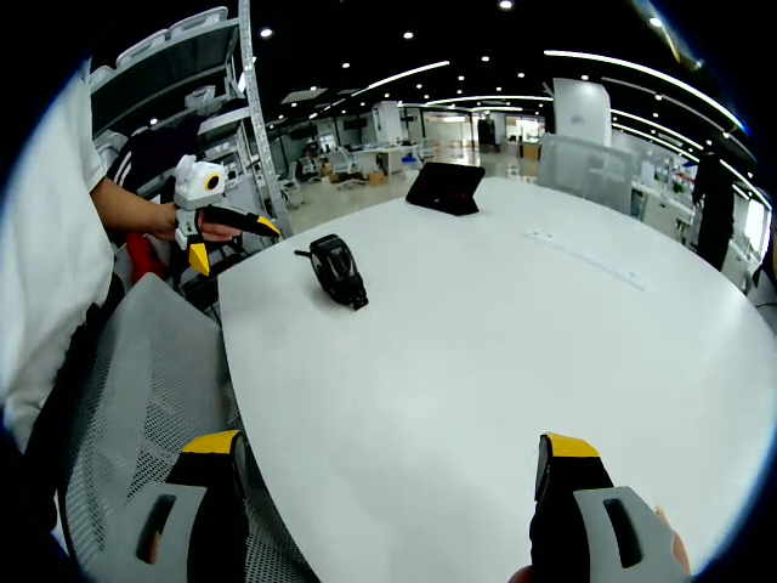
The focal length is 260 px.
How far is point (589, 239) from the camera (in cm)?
42.6
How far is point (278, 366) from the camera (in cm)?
27.6
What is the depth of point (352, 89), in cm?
378.3
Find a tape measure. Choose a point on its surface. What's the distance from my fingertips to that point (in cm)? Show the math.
Where the fingertips would meet: at (401, 425), depth ~ 12.5 cm
Tape measure: at (336, 267), depth ~ 32.7 cm
Ahead = object depth - fingertip depth = 32.7 - 12.5 = 20.2 cm
Right of the fingertips ~ -7.8 cm
Down from the fingertips ~ -11.4 cm
Distance = sqrt(ahead**2 + right**2 + down**2) = sqrt(20.2**2 + (-7.8)**2 + (-11.4)**2) = 24.5 cm
